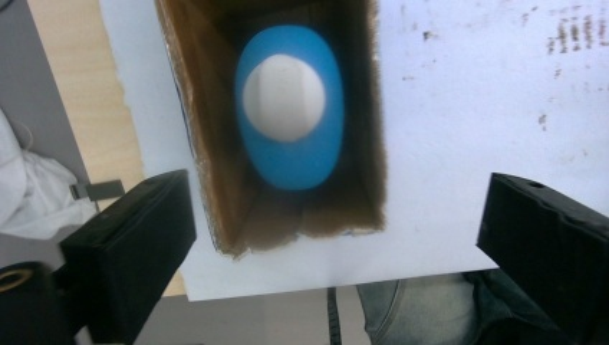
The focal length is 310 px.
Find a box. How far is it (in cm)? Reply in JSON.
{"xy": [260, 220], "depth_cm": 21.1}
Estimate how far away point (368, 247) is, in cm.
34.8
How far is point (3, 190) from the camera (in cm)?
100.7
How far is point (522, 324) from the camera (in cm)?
45.8
